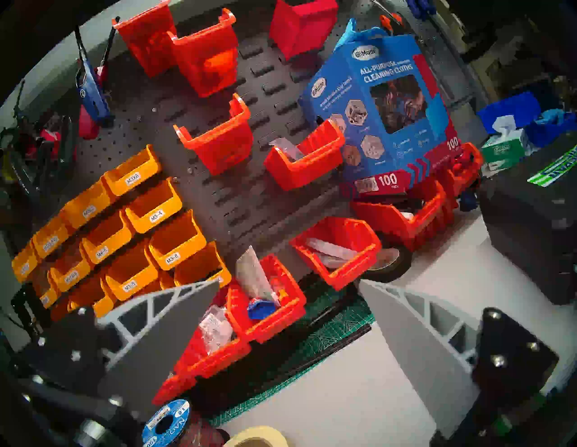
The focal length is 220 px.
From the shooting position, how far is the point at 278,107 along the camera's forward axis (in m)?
0.464

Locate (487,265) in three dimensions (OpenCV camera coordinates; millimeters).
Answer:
(311, 64, 296)

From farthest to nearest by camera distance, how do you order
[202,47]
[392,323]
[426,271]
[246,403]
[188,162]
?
[188,162]
[426,271]
[246,403]
[202,47]
[392,323]

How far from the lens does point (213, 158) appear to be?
317mm

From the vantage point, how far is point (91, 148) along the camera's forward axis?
388 millimetres

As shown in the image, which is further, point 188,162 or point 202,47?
point 188,162

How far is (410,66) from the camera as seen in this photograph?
316 millimetres

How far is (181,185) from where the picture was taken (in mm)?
433

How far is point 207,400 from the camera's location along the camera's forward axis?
35.1 centimetres

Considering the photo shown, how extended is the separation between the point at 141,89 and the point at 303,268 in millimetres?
525

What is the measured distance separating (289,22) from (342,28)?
229 mm

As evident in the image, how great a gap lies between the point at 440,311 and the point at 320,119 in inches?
16.10

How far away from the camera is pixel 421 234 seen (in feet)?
1.467

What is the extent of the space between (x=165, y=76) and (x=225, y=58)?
0.578 ft

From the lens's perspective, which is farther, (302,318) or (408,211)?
(302,318)

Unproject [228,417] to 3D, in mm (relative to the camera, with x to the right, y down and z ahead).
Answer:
(-96, 311, 303)

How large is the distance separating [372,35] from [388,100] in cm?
10.4

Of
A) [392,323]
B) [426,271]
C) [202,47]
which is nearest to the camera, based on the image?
[392,323]

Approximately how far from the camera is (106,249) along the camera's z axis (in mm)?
336

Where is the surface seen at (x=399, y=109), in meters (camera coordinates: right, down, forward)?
(0.169, -0.175, 0.310)

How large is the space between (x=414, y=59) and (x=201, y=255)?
0.523 metres

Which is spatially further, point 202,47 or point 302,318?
point 302,318

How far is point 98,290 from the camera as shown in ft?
1.184
